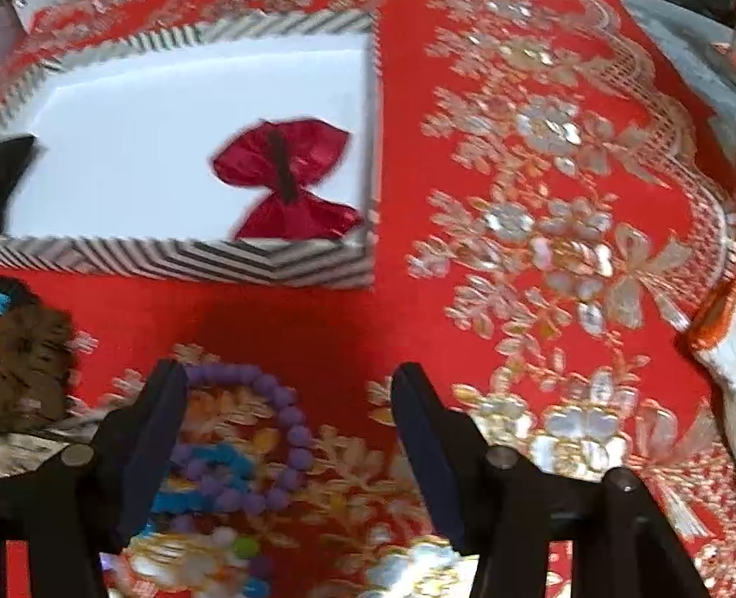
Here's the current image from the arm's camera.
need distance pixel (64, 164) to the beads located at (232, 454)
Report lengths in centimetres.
25.7 centimetres
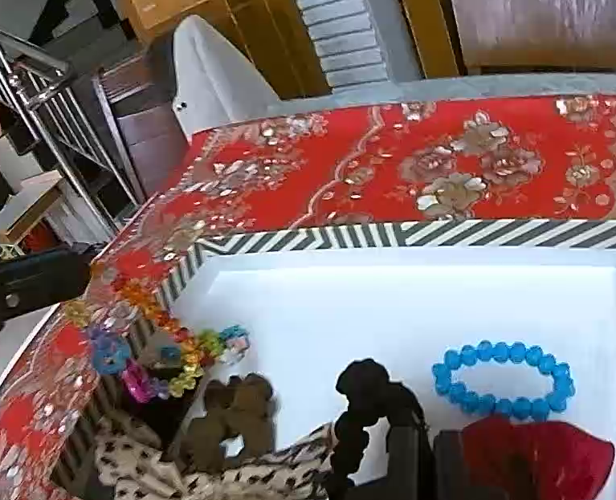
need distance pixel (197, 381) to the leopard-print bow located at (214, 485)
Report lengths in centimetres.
9.6 centimetres
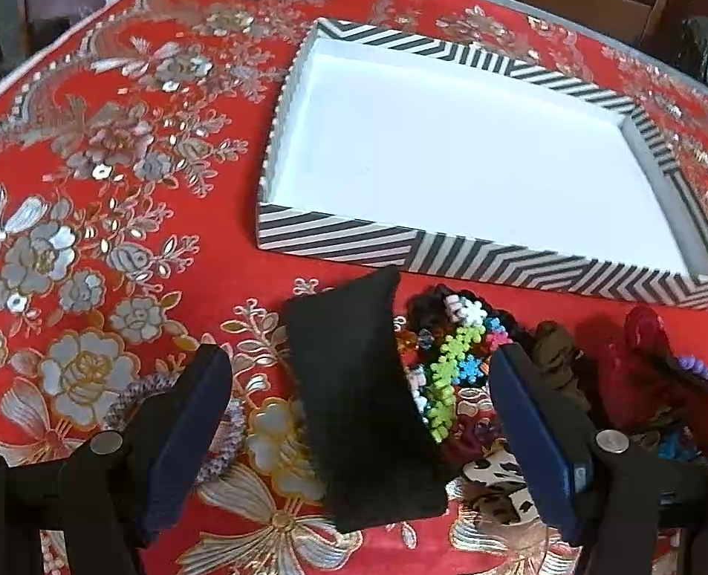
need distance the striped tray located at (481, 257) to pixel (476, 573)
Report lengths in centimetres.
15.6 centimetres
